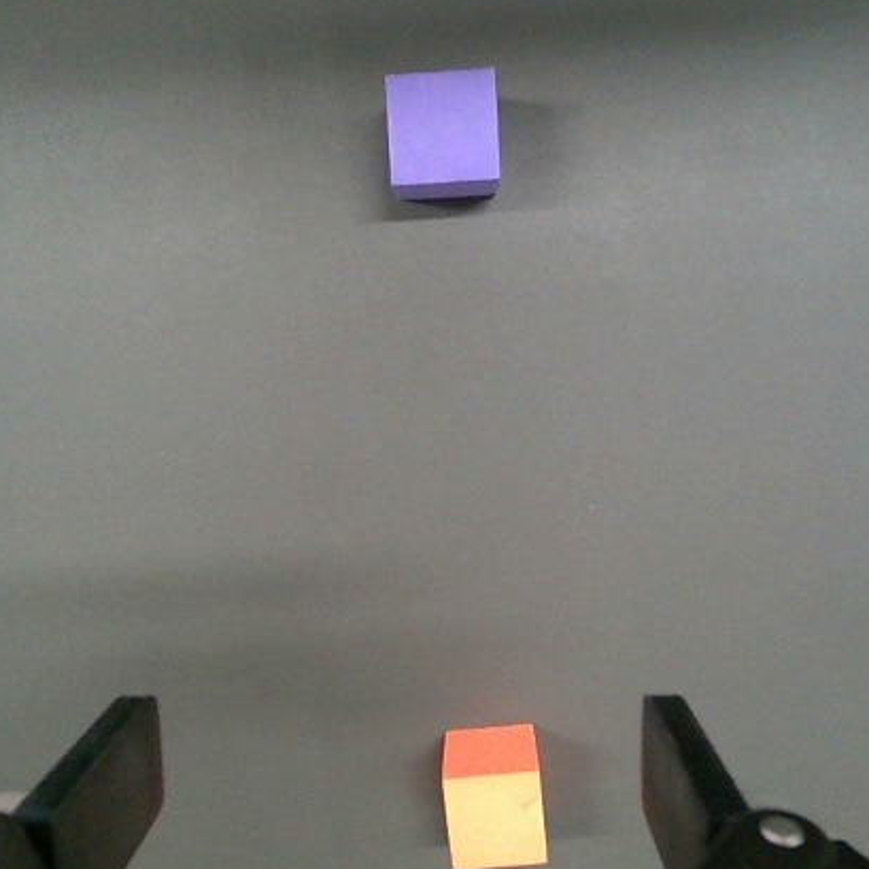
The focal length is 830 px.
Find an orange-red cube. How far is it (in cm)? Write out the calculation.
Position in the image: (496, 795)
Edge pixels: (442, 802), (541, 793)
Apparent size = √((541 - 442)² + (802 - 793)²) = 99 px
True size ≈ 6.2 cm
Distance = focal length · true size / apparent size = 830 · 6.2 / 99 = 52.0 cm
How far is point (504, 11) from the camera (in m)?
0.497
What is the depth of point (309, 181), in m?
0.516
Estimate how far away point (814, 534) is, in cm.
53.4
